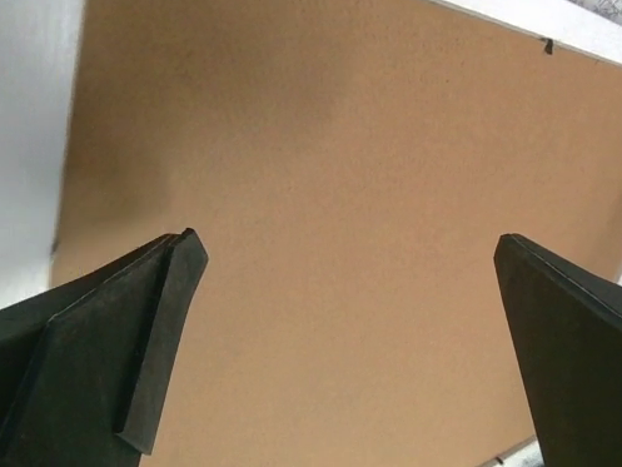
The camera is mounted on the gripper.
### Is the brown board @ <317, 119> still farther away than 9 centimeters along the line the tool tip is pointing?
Nope

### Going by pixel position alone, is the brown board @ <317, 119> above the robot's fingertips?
Yep

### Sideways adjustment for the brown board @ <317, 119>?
Left: 0.010 meters

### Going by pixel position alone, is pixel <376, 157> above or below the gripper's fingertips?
Above

